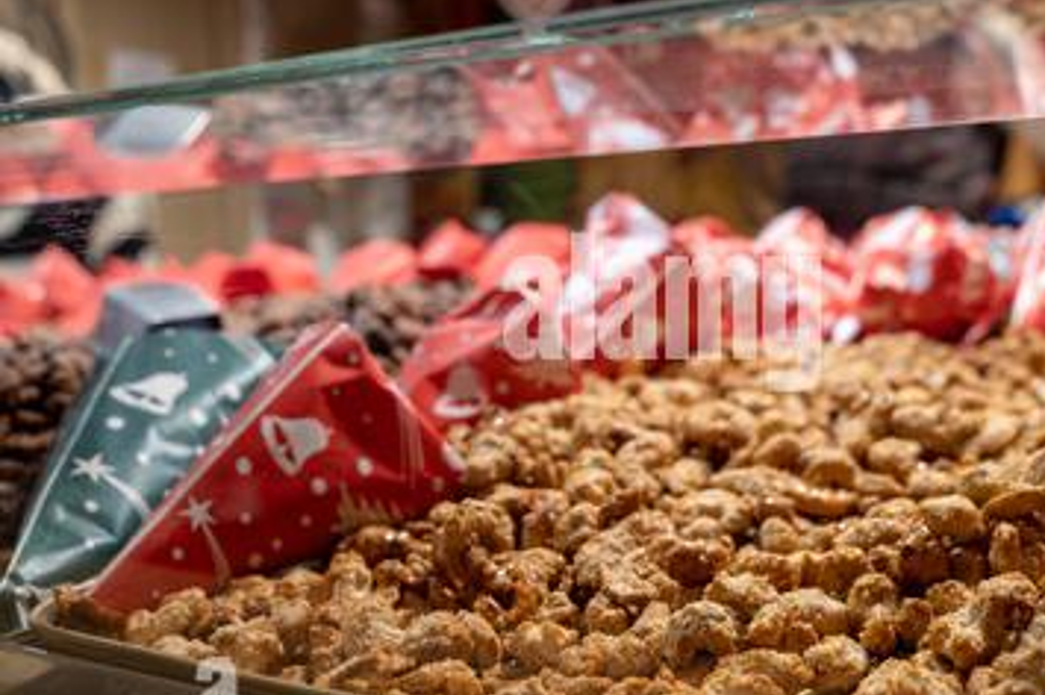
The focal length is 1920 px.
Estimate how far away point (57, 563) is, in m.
0.925
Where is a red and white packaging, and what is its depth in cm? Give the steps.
Location: (289, 475)
Edge pixels: (95, 599), (407, 399)
Span in pixels = sqrt((407 - 95)^2 + (599 - 399)^2) = 371 px
Physical span: about 18.1 cm
Depth = focal length * physical span / span in pixels = 1920 * 18.1 / 371 = 93.7 cm
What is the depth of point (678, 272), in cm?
106.8
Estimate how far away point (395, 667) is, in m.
0.806
